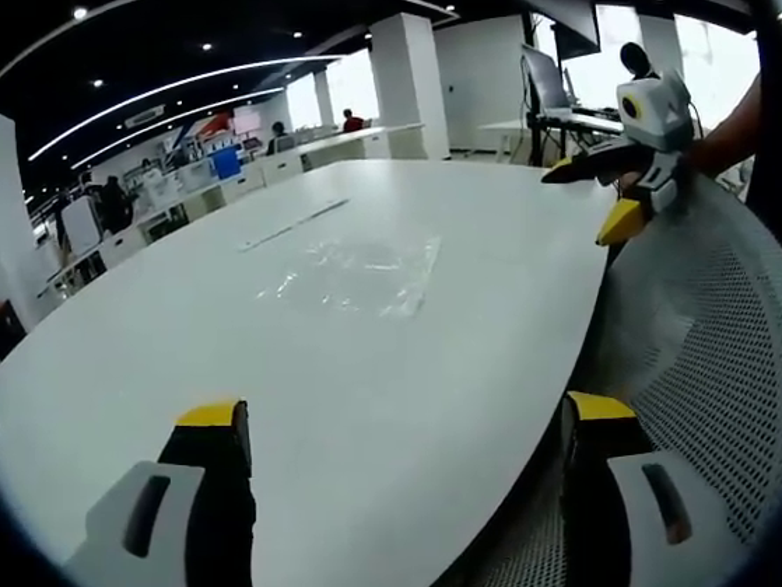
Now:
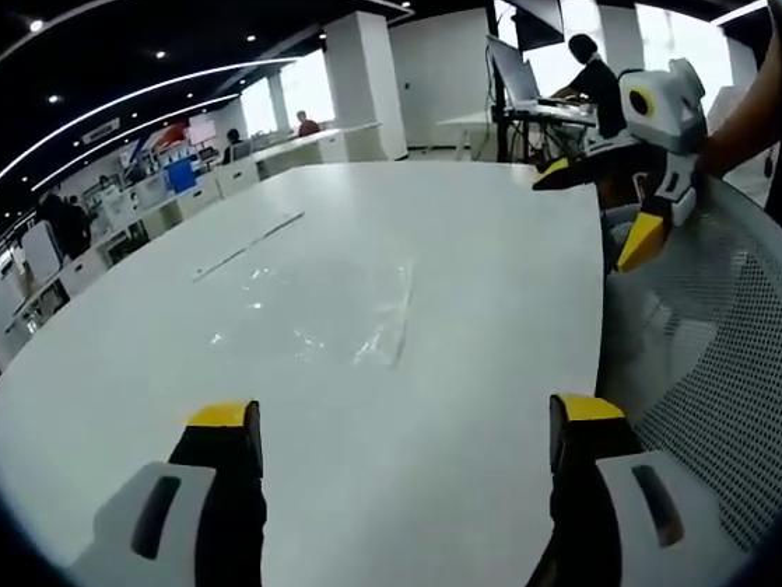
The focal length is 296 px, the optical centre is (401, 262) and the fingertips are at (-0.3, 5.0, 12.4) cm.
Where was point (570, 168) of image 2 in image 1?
[572, 165]
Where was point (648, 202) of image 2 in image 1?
[630, 190]
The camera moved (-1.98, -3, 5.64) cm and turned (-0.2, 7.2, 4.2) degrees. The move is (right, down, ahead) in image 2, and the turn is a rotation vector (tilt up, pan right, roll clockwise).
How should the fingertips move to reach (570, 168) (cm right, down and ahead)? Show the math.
Match in image 1: (572, 165)
Lens distortion: noticeable, but triangulation still works here
With the camera's turn undone = (572, 165) rotated by (0.2, -7.2, -4.2) degrees = (519, 159)
Parallax in x = 519 - 570 = -51 px
Pixels from centre = 519 - 401 = 118 px
Depth = (focal length · move right - pixels from centre · move ahead) / parallax = (296 · (-1.98) - 118 · 5.64) / (-51) = (-586.08 - 665.52) / (-51) = -1251.6 / (-51) = 24.5 cm
Right of the camera ≈ 16.5 cm
Down from the camera ≈ -9.2 cm
Offset = (right, down, depth) - fingertips = (16.5, -9.2, 24.5) - (-0.3, 5.0, 12.4) = (16.8, -14.2, 12.1) cm
Would the fingertips close on that exact spot? no
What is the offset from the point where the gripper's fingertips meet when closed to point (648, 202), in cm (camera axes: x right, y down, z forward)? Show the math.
Match in image 1: (630, 190)
Lens distortion: too large to triangulate
Depth by eye ≈ 16.1 cm
Right of the camera ≈ 18.6 cm
Down from the camera ≈ -4.5 cm
Offset = (right, down, depth) - fingertips = (18.6, -4.5, 16.1) - (-0.3, 5.0, 12.4) = (18.9, -9.5, 3.7) cm
Would the fingertips close on that exact spot? no
